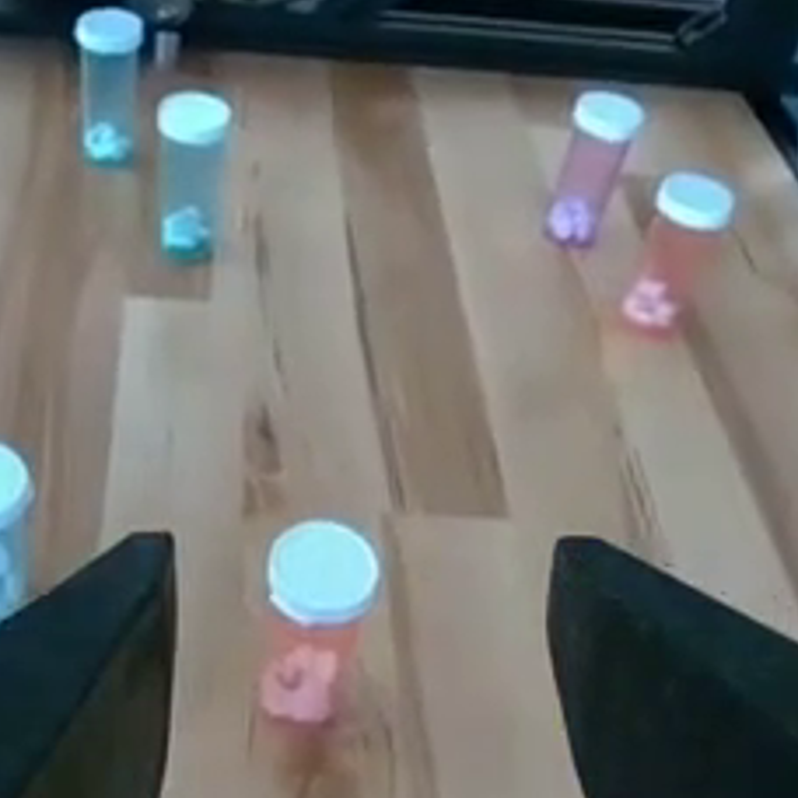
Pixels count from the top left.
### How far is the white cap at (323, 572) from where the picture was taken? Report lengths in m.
0.272 meters

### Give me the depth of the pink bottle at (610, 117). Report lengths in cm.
44.6 centimeters

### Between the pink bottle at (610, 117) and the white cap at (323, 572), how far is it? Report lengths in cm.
26.1 centimeters

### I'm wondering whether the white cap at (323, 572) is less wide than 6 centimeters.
yep

